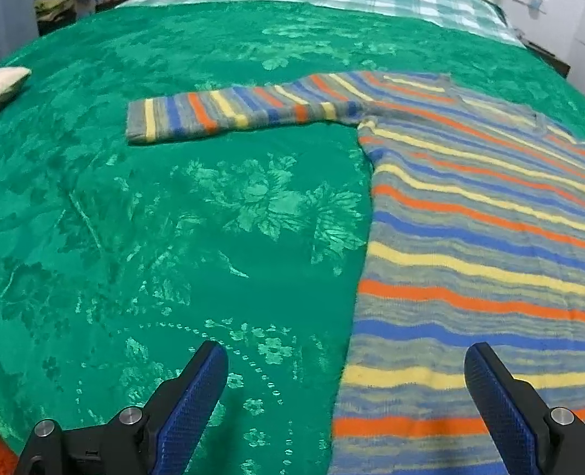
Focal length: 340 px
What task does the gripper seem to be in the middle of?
It seems to be spreading out or folding a piece of clothing on a bed.
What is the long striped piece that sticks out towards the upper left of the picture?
It looks like a sleeve of the striped garment.
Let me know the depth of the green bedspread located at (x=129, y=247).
19.2 centimeters.
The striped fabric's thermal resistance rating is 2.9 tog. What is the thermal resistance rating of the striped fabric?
The striped fabric's thermal resistance rating is 2.9 tog.
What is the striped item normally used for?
It is normally worn as clothing on the upper body.
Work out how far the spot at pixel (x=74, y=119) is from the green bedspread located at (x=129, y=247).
24.3 centimeters.
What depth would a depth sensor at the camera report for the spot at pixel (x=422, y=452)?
11.7 centimeters.
